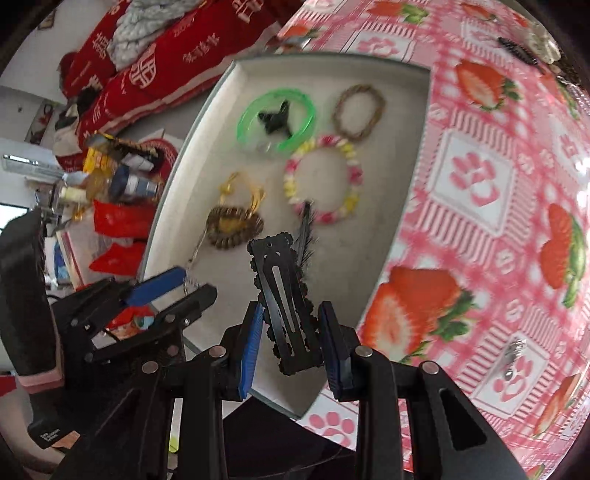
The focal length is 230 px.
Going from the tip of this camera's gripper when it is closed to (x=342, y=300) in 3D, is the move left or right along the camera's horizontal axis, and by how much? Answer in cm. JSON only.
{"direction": "right", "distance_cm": 3.8}

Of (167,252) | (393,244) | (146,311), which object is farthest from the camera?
(146,311)

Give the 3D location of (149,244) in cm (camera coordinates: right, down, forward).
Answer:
(-14.6, -0.8, 20.5)

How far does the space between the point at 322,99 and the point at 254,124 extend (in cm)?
7.1

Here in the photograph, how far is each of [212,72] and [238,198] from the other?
1.085m

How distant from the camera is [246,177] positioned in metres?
0.190

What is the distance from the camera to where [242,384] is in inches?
2.73

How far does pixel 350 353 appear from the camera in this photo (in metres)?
0.080

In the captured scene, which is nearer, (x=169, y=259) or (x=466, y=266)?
(x=466, y=266)

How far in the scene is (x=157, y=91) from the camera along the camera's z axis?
88.0 cm

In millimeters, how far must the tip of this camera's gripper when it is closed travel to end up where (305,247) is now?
55

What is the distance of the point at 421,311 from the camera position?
0.460 feet

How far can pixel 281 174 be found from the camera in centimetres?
18.3

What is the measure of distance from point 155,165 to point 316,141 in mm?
607

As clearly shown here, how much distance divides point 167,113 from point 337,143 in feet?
4.913

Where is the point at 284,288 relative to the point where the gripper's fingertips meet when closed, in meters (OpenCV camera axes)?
(-0.004, -0.016, -0.003)

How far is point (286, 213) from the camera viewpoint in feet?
0.586

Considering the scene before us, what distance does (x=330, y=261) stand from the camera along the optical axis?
16.3cm

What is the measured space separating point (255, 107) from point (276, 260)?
6.39 inches

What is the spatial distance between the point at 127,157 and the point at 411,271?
0.685m

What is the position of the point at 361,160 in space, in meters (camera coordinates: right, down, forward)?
(0.056, -0.070, 0.157)

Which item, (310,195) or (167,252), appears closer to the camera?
(310,195)

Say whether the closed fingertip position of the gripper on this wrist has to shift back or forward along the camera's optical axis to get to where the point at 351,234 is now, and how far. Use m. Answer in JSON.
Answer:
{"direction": "forward", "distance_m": 0.029}

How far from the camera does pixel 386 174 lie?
0.150 metres

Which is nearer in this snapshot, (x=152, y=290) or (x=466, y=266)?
(x=466, y=266)

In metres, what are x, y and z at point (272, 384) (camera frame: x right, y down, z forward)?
(-0.014, 0.110, 0.165)

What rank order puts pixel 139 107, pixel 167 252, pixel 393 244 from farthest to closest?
pixel 139 107
pixel 167 252
pixel 393 244
